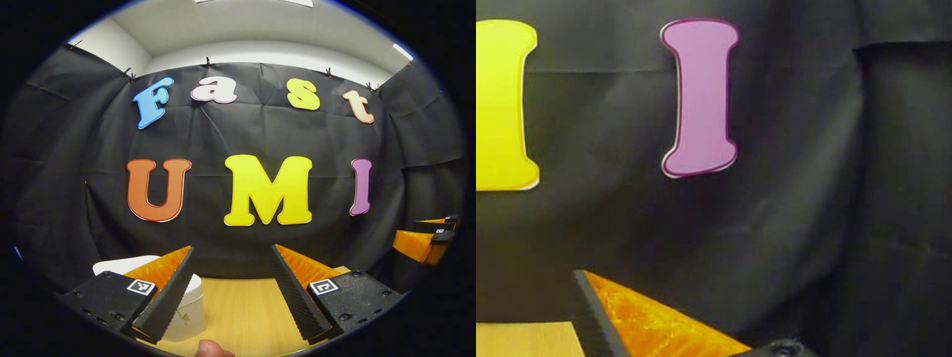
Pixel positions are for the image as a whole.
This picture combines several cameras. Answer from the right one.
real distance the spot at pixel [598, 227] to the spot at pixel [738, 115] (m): 0.352
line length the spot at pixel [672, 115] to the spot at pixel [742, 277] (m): 0.465
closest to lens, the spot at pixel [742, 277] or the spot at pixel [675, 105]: spot at pixel [675, 105]
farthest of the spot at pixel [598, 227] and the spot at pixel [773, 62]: spot at pixel [773, 62]
